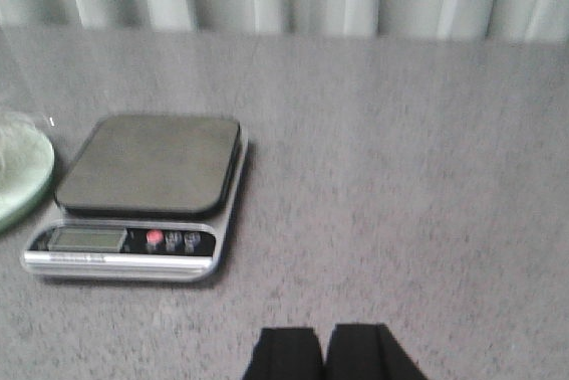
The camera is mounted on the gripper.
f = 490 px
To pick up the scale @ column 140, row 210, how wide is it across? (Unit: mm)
142

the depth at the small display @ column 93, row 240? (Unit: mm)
384

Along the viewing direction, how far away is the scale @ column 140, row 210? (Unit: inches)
15.4

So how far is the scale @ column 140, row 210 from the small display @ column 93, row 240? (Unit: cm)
4.2

